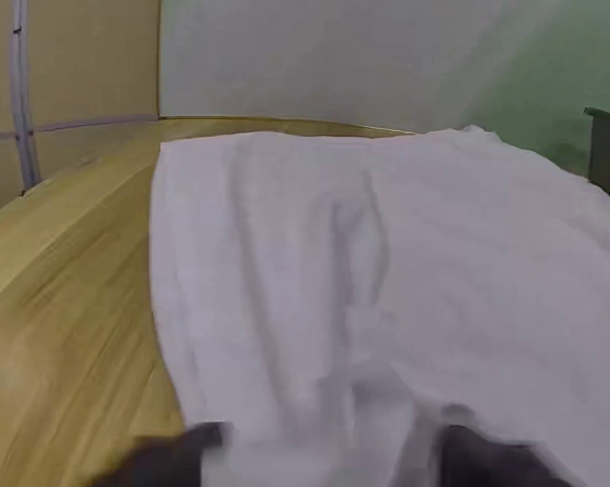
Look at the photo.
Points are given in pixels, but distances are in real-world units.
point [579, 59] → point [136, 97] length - 97.5 cm
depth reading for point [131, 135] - 55.8 cm
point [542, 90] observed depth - 61.0 cm
